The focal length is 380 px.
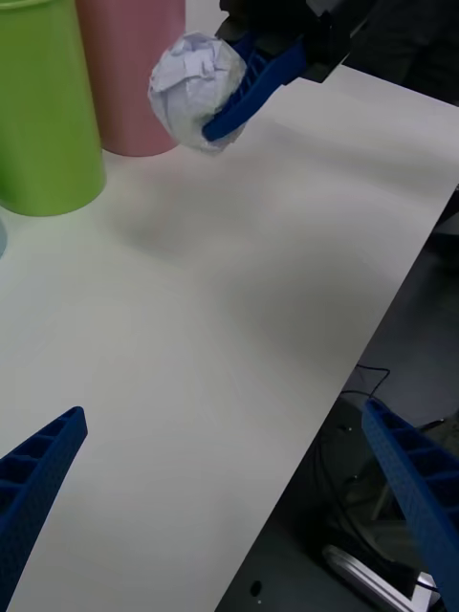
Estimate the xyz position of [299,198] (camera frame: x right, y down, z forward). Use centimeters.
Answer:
(10.4, -16.0, 54.7)

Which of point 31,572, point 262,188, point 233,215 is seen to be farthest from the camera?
point 262,188

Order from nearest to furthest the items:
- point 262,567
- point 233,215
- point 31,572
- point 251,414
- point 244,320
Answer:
point 31,572, point 251,414, point 244,320, point 233,215, point 262,567

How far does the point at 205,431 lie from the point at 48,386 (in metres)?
0.154

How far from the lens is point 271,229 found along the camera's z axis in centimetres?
50.4

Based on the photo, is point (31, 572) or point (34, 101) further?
point (34, 101)

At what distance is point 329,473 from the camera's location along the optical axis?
3.196 ft

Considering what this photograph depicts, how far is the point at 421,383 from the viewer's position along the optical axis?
1255 mm

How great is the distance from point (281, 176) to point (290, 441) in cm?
40.1

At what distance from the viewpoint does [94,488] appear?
12.04 inches

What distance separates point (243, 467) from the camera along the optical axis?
323mm

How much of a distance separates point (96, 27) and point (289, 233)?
33.2cm

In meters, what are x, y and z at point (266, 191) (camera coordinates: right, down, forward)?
(0.056, -0.170, 0.549)

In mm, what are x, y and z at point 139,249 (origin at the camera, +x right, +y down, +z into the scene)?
(-109, -72, 461)

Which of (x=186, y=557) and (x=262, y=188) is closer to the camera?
(x=186, y=557)

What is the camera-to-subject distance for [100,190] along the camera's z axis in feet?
1.677

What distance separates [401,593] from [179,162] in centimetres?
85.4

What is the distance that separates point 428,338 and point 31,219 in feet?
4.418

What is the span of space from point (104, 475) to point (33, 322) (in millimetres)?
177

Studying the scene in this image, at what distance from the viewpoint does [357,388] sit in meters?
1.233

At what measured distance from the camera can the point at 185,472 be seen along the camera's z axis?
1.040 ft

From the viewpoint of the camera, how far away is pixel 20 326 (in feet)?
1.265

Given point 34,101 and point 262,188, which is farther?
point 262,188
